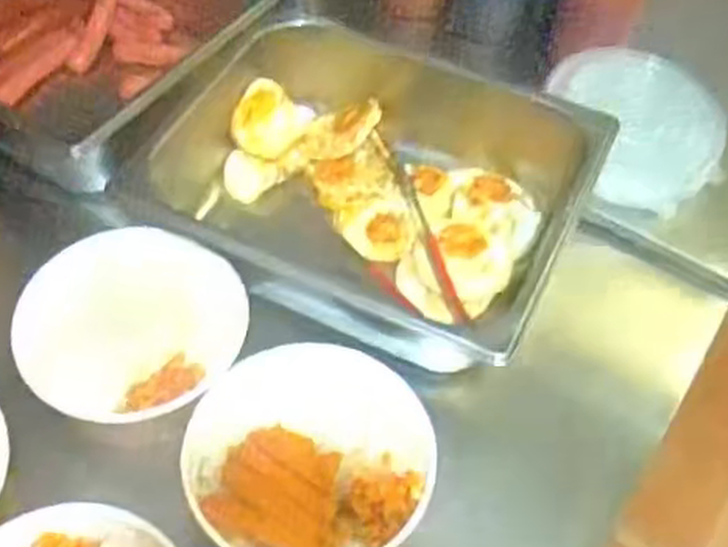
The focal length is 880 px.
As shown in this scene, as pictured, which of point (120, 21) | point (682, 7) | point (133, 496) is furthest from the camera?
point (682, 7)

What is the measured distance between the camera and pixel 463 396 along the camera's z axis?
70.7cm

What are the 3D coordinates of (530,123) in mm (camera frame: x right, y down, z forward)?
(144, -130, 763)

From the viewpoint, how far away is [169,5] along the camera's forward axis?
0.91 metres

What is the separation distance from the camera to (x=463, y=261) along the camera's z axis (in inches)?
28.20

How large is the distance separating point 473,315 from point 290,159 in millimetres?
218

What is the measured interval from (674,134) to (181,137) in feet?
1.44

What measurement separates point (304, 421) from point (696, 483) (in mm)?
1188

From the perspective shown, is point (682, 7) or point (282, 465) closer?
point (282, 465)

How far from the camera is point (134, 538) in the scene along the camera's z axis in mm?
537

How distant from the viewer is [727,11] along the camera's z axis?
1302mm

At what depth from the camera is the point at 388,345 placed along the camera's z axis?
0.68 metres

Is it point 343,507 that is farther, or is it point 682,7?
point 682,7

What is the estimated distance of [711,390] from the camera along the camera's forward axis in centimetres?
170.9

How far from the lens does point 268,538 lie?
0.56m

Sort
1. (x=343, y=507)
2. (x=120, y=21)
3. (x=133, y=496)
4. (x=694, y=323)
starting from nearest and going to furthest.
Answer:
1. (x=343, y=507)
2. (x=133, y=496)
3. (x=694, y=323)
4. (x=120, y=21)

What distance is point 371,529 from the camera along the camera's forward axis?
0.56 metres

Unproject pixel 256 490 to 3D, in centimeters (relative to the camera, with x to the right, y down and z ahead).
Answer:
(-7.0, 14.0, 56.8)

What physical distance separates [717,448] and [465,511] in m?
1.07

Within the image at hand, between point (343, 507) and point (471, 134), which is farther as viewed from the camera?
point (471, 134)

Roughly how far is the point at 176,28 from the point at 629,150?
47.1cm

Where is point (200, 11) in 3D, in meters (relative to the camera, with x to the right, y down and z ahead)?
(-0.171, -0.273, 0.913)

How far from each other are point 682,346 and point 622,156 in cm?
18.5
